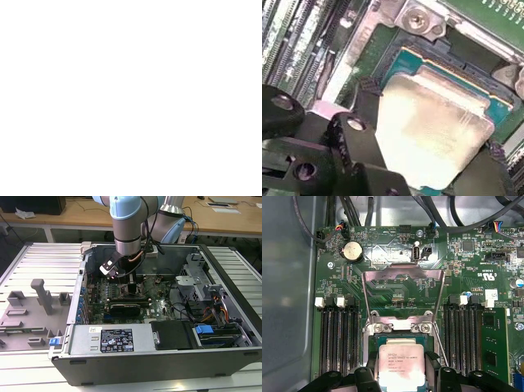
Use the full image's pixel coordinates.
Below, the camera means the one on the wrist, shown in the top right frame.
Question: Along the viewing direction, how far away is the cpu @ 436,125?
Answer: 0.143 meters.

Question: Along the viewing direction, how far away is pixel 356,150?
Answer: 0.100 meters.

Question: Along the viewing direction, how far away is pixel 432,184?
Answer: 0.156 meters.

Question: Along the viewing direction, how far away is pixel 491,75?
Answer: 0.144 meters.

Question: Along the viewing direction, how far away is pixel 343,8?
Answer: 0.136 meters.

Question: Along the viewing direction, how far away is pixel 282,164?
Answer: 0.097 meters.

